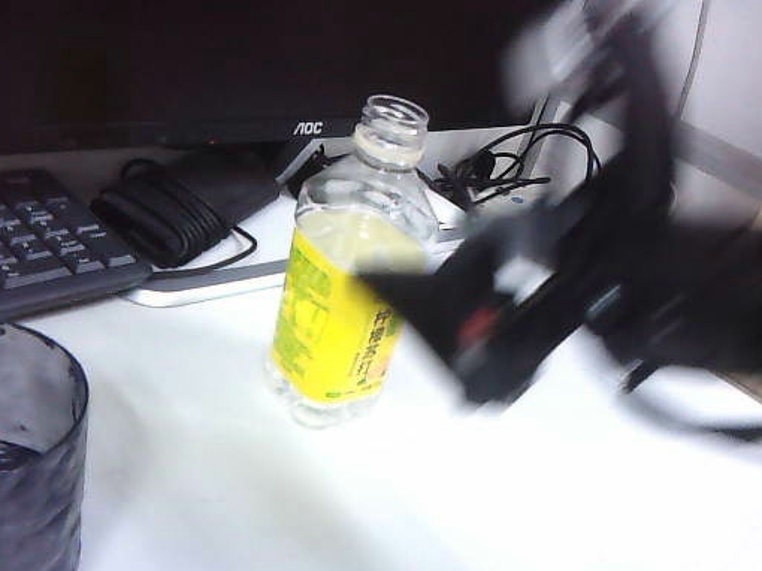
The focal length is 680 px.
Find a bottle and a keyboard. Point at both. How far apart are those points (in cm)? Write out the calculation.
Bottle: at (363, 213), depth ≈ 30.8 cm
Keyboard: at (2, 245), depth ≈ 37.1 cm
Offset in the image plane ≈ 19.8 cm
Depth offset = 37.1 - 30.8 = 6.3 cm
Total distance = √(offset in the image plane² + depth offset²) = √(19.8² + 6.3²) = 20.8 cm
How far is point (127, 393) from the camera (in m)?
0.349
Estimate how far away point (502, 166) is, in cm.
81.6
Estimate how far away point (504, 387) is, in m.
0.212
